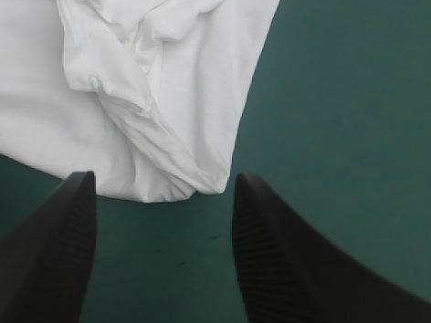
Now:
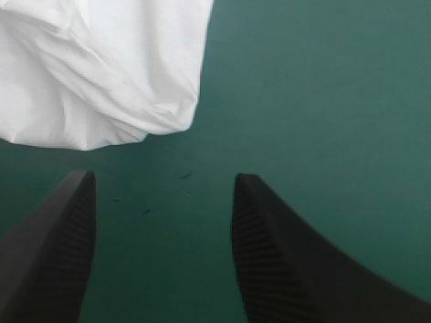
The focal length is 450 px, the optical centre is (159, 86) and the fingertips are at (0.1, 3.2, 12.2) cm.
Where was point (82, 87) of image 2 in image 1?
[152, 151]
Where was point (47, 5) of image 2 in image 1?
[137, 94]
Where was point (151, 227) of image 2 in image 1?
[185, 276]
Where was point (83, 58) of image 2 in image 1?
[156, 131]
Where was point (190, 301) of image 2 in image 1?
out of view
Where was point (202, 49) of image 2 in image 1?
[234, 140]
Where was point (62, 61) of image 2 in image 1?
[141, 132]
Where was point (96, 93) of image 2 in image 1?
[162, 156]
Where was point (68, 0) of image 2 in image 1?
[149, 93]
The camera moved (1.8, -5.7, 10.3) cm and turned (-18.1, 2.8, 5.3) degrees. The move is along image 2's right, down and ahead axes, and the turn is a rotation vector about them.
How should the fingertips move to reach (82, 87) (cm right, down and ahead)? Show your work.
Match in image 1: (152, 151)
Lens distortion: small
Without the rotation = (152, 151) rotated by (18.1, -2.8, -5.3) degrees = (129, 9)
Parallax in y = 9 - 87 = -78 px
Pixels from centre = 9 - 86 = -77 px
Depth = (focal length * move down - pixels from centre * move ahead) / parallax = (450 * (-5.7) - (-77) * 10.3) / (-78) = (-2565 - (-793.1)) / (-78) = -1771.9 / (-78) = 22.7 cm
Right of the camera = (x - centre x) * depth / focal length = (82 - 159) * 22.7 / 450 = -3.9 cm
Down from the camera = (y - centre y) * depth / focal length = (87 - 86) * 22.7 / 450 = 0.1 cm
From the fingertips = (right, down, depth) - fingertips = (-3.9, 0.1, 22.7) - (0.1, 3.2, 12.2) = (-4.0, -3.1, 10.5) cm
Between the fingers? no
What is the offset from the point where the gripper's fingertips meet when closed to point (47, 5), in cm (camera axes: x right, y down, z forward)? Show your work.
Match in image 1: (137, 94)
Lens distortion: small
Without the rotation = (137, 94) rotated by (18.1, -2.8, -5.3) degrees = (107, -49)
Parallax in x = 107 - 47 = 60 px
Pixels from centre = 107 - 159 = -52 px
Depth = (focal length * move right - pixels from centre * move ahead) / parallax = (450 * 1.8 - (-52) * 10.3) / 60 = (810 - (-535.6)) / 60 = 1345.6 / 60 = 22.4 cm
Right of the camera = (x - centre x) * depth / focal length = (47 - 159) * 22.4 / 450 = -5.6 cm
Down from the camera = (y - centre y) * depth / focal length = (5 - 86) * 22.4 / 450 = -4.0 cm
From the fingertips = (right, down, depth) - fingertips = (-5.6, -4.0, 22.4) - (0.1, 3.2, 12.2) = (-5.7, -7.2, 10.2) cm
Between the fingers? no
